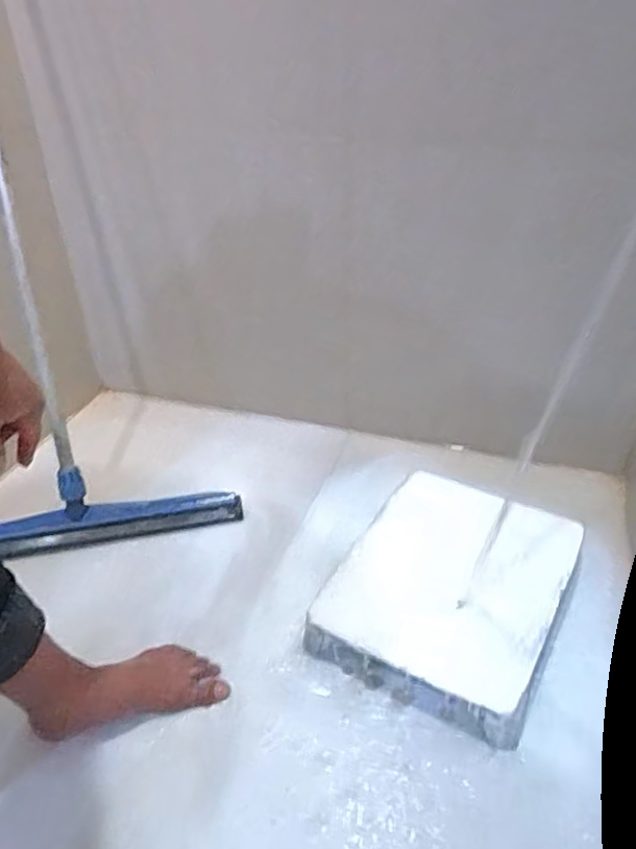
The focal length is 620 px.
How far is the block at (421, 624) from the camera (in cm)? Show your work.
Edges: (319, 592), (543, 673)
Real size ~ 34.3 cm
Size in pixels = sqrt((543 - 319)**2 + (673 - 592)**2) = 238 px
Depth = focal length * real size / size in pixels = 620 * 34.3 / 238 = 89.4 cm
